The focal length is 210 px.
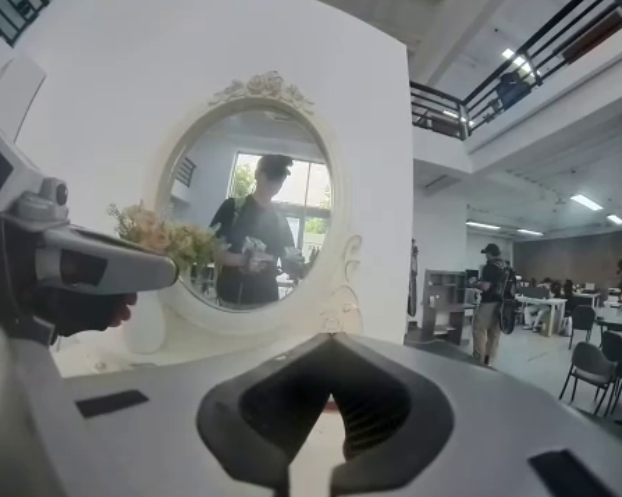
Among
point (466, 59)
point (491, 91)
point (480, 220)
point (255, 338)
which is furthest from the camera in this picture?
point (480, 220)

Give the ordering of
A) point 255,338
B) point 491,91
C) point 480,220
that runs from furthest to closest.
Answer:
point 480,220, point 491,91, point 255,338

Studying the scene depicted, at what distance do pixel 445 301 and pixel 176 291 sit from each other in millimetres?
4000

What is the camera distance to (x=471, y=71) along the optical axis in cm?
258.6

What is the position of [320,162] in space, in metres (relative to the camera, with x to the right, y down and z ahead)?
(0.022, -0.226, 0.524)

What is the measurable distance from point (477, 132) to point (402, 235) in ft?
8.606

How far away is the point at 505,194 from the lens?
2.613 meters

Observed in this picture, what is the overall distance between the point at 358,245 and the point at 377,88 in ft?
1.744

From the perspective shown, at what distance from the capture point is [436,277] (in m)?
3.311

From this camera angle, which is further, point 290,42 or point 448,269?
point 448,269

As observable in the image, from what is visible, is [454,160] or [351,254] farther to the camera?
[454,160]

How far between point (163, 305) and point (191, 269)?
11.5 centimetres

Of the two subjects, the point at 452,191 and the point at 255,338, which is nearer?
the point at 255,338

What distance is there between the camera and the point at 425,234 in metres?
3.329

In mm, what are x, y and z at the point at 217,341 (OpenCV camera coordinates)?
(-230, 228, 487)

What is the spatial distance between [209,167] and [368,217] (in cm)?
45.5

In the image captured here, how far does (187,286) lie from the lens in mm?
522

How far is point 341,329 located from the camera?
1.587 ft

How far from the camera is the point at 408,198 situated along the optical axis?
0.565m

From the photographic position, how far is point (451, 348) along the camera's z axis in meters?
2.684

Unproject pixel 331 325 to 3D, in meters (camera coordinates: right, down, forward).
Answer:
(0.047, 0.182, 0.485)

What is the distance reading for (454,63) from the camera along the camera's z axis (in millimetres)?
2555

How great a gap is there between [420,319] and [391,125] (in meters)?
3.664
